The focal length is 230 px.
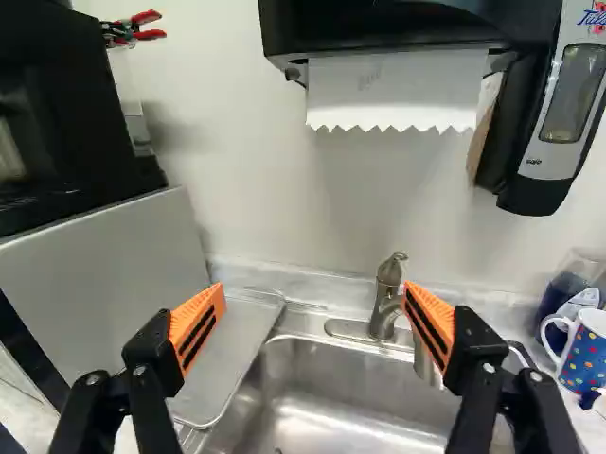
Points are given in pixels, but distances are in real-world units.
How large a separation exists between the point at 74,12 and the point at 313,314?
0.713 metres

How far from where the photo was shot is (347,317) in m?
0.585

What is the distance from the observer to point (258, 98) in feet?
1.572

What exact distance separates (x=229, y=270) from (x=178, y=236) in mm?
184

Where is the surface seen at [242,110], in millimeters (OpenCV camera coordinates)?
(-151, -278, 497)

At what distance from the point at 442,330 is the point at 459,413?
1.73 inches

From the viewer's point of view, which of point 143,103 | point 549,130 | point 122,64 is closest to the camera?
point 549,130

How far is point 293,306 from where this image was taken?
621 millimetres

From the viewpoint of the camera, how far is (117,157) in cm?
41.1

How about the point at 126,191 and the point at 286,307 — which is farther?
the point at 286,307

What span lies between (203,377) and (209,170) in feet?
1.538

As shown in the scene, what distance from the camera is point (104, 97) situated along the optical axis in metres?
0.378

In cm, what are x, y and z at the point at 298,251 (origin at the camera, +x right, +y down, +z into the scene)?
(-3.5, 4.1, 61.8)

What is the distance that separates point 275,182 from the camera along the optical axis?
1.806ft

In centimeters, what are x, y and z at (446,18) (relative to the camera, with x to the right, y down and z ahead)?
(12.8, -20.8, 20.9)

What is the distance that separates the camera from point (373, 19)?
0.722ft

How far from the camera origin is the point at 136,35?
14.94 inches

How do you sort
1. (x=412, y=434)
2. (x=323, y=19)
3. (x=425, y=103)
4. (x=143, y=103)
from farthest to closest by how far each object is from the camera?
1. (x=143, y=103)
2. (x=412, y=434)
3. (x=425, y=103)
4. (x=323, y=19)

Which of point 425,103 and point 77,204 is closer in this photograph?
point 425,103

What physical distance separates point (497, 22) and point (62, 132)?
565 mm

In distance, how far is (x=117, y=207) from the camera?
0.392 m

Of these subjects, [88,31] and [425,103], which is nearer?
[425,103]

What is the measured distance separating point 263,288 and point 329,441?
39.2 centimetres
